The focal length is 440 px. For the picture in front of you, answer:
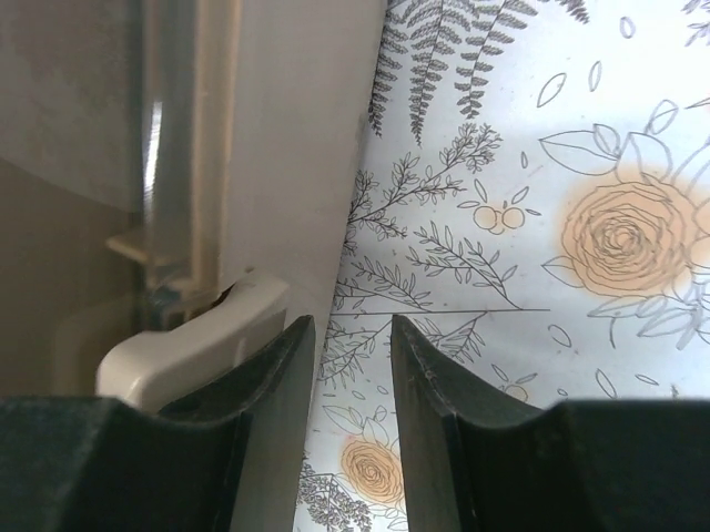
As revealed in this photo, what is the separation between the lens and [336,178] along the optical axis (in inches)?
6.93

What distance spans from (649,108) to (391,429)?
6.92 inches

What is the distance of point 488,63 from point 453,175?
4.2 cm

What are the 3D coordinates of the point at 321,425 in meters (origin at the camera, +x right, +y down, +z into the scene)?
(-0.020, 0.088, 0.247)

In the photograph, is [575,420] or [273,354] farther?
[273,354]

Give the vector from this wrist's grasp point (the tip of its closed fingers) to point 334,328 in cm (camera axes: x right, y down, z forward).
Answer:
(-0.9, 1.0, 7.4)

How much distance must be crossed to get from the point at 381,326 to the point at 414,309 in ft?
0.067

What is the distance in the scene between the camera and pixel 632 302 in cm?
15.3

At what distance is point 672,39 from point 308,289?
15.0 cm

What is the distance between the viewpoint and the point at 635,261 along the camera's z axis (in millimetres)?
150

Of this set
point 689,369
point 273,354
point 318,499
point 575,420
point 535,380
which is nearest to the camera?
point 575,420

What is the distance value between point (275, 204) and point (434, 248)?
2.88 inches

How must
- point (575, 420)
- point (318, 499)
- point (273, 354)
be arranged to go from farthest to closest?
1. point (318, 499)
2. point (273, 354)
3. point (575, 420)

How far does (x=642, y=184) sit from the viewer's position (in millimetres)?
142

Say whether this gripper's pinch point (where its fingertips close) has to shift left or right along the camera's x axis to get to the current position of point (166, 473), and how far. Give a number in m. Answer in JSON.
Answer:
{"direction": "left", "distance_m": 0.018}

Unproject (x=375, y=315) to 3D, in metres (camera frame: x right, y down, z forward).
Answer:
(0.010, 0.021, 0.208)

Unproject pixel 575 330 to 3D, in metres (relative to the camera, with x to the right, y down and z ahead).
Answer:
(0.084, 0.023, 0.166)

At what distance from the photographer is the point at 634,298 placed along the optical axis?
0.502 ft

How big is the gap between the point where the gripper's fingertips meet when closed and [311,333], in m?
0.016

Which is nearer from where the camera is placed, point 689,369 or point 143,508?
point 143,508

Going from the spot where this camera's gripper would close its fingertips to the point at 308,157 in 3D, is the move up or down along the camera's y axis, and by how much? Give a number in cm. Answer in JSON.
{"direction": "up", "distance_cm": 6.0}

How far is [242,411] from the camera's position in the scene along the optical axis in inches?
2.77

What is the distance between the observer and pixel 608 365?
0.536 feet

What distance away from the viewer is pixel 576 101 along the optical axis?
0.476 ft

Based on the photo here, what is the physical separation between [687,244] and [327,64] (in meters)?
0.133

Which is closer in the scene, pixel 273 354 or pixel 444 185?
pixel 273 354

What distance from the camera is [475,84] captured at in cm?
15.9
